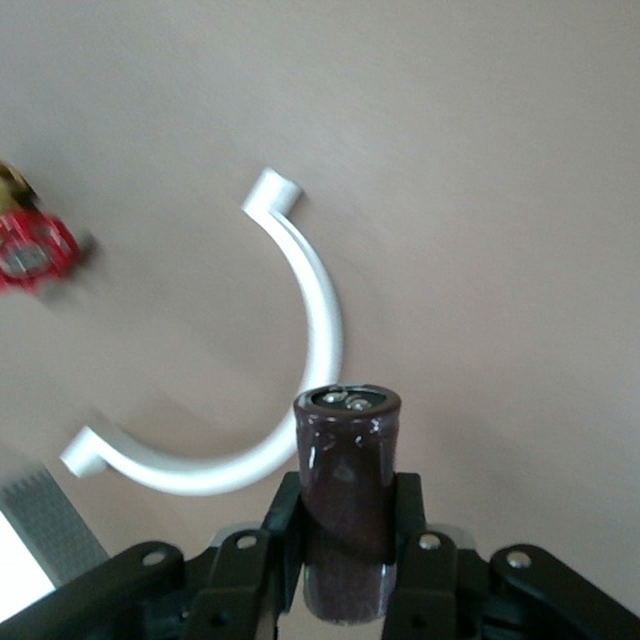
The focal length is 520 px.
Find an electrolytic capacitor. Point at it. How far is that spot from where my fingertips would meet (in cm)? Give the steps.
Where the fingertips would meet: pixel (350, 521), depth ≈ 16.4 cm
Electrolytic capacitor: pixel (348, 500), depth ≈ 13.5 cm
Ahead = object depth − fingertip depth = 13.5 − 16.4 = -2.9 cm
Right of the fingertips ≈ 0.1 cm
Down from the fingertips ≈ -1.6 cm
Distance = √(ahead² + right² + down²) = √((-2.9)² + 0.1² + (-1.6)²) = 3.3 cm
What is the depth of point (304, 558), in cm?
14.5
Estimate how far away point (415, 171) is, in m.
0.27
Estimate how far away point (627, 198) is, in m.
0.25
